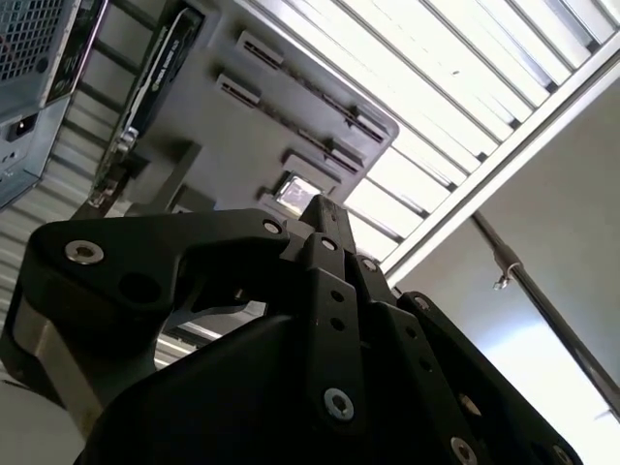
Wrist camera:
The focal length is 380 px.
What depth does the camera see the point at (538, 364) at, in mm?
approx. 1476 mm
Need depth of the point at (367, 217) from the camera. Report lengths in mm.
approx. 405 mm
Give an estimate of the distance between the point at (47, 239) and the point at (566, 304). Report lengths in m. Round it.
approx. 1.50 m
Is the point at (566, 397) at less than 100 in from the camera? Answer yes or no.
yes
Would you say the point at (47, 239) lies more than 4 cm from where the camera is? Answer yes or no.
yes
